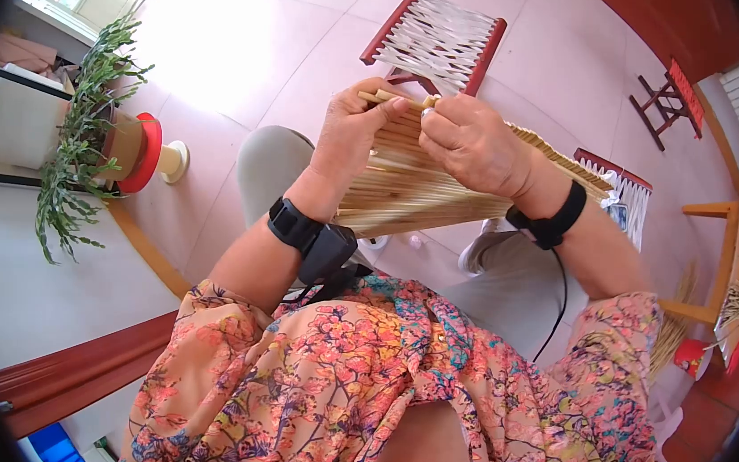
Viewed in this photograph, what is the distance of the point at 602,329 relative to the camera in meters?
0.181

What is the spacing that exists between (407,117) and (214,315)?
272mm

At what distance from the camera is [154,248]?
0.871 m

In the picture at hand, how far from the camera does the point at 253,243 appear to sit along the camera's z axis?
0.867 feet

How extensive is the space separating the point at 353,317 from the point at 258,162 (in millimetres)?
287

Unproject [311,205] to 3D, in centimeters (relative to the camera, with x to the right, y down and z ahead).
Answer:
(-5.6, -2.4, 26.1)

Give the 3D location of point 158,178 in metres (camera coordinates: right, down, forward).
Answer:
(-0.871, -0.206, 0.872)

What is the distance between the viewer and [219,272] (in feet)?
0.861

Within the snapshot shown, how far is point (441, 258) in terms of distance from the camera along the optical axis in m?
0.815

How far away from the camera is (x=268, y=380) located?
0.546ft

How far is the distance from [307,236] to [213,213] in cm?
82.7

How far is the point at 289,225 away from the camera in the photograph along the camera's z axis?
10.19 inches

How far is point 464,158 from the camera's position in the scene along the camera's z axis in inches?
8.31

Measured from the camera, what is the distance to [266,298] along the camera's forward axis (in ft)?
0.907

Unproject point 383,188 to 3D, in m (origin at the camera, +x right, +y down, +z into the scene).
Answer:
(0.020, -0.062, 0.405)

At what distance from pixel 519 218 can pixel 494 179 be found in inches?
3.46

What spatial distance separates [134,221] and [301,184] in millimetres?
1176
